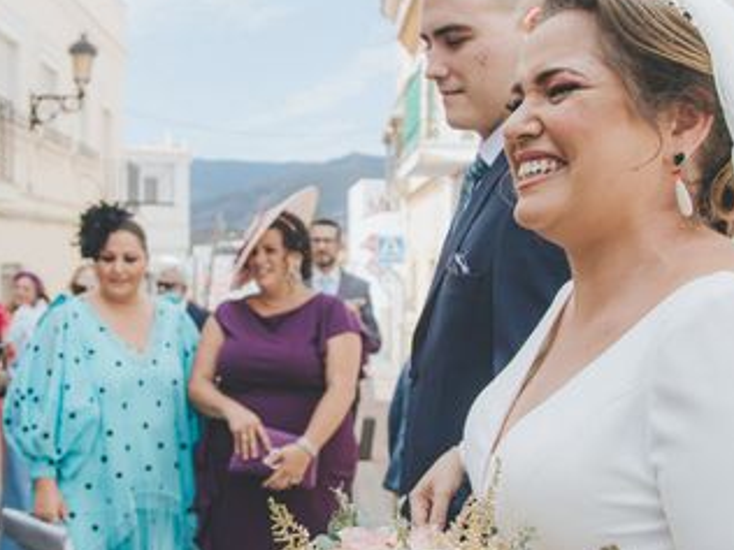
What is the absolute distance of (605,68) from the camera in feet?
4.98

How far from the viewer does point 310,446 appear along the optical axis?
4167 millimetres

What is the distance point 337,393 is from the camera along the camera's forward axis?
4.31m

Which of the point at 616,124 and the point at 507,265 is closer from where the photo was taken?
the point at 616,124

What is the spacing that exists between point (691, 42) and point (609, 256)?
32 centimetres

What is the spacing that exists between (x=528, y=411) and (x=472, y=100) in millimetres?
1127

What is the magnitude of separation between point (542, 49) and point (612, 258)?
0.33 metres

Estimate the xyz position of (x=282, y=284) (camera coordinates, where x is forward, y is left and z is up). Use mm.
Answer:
(4414, 361, -40)

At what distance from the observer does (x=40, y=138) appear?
18.2 meters

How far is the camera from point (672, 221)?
1.57 meters

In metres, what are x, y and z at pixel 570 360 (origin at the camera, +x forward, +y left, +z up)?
(1.64, -0.31, -0.13)

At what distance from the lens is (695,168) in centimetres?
160

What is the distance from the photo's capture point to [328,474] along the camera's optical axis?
14.6 feet

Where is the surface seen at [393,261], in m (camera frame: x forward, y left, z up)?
(21.45, -0.52, 0.28)

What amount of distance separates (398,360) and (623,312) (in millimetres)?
25269

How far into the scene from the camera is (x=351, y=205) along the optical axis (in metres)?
42.1

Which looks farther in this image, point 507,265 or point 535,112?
point 507,265

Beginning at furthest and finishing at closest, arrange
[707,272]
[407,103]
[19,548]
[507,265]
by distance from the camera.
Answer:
[407,103], [19,548], [507,265], [707,272]

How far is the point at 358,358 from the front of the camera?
4.40 metres

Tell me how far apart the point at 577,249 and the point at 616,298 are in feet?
0.35

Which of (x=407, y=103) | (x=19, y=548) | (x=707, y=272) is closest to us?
(x=707, y=272)

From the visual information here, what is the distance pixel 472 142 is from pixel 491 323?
13375mm
